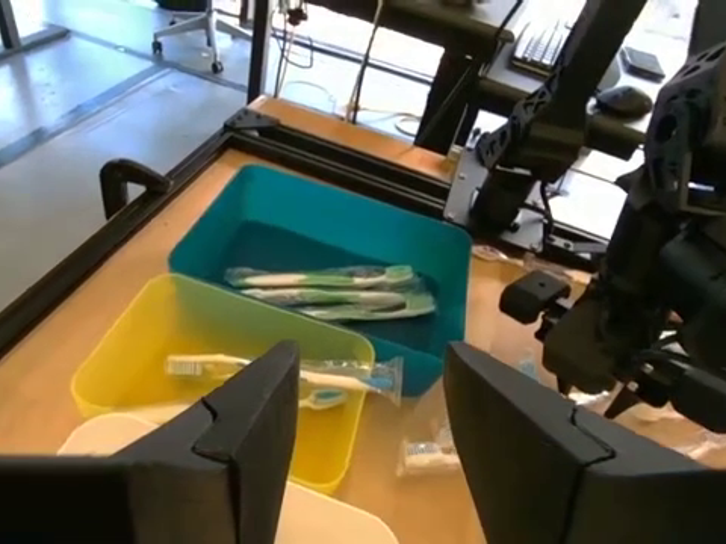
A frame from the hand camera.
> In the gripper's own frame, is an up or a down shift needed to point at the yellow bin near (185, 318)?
down
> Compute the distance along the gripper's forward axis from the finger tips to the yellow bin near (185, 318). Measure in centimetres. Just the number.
28.3
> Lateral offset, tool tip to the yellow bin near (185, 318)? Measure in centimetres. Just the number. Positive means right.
-13.0
